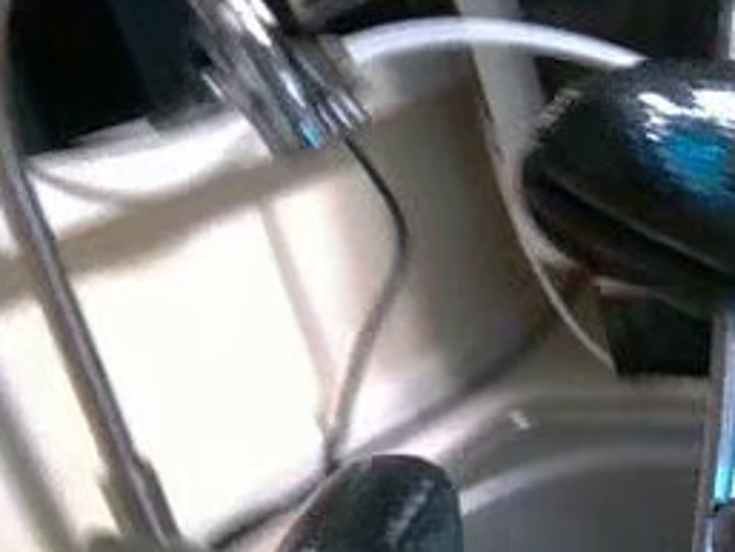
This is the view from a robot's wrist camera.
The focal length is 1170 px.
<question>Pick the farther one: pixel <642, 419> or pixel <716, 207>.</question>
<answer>pixel <642, 419></answer>
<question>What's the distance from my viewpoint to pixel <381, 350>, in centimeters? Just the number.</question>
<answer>76.9</answer>
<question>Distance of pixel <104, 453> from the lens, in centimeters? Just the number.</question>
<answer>55.3</answer>
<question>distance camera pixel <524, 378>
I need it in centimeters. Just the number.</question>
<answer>77.5</answer>
